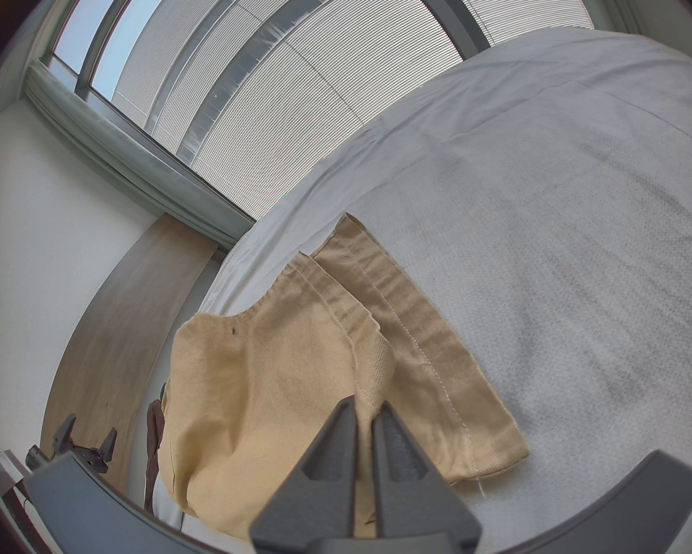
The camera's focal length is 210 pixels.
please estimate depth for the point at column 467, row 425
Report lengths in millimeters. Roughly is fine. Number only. 65
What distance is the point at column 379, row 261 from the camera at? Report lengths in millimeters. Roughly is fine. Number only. 158
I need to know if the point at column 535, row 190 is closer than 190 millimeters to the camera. yes
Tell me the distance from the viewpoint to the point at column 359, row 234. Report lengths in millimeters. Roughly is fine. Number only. 193
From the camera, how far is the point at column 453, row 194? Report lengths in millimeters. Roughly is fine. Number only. 154
